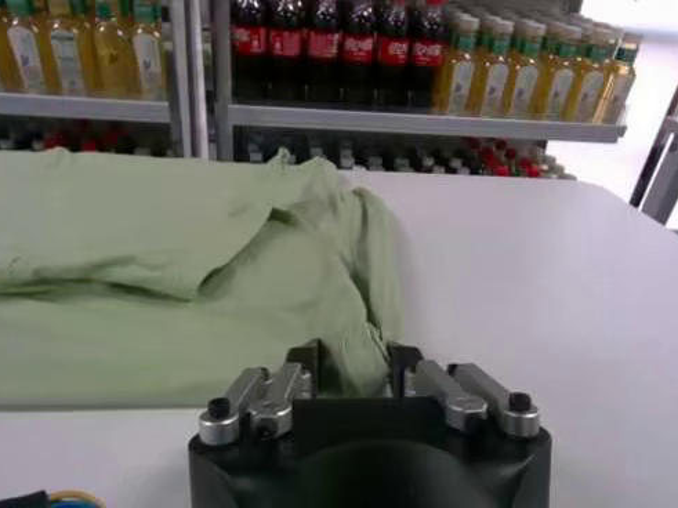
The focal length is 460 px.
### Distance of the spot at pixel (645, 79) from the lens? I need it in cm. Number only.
152.2

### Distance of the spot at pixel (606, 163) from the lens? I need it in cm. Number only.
168.5

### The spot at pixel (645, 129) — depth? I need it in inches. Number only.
63.3

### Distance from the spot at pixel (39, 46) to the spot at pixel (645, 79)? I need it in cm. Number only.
173.3

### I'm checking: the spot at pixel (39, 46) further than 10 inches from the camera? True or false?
True.

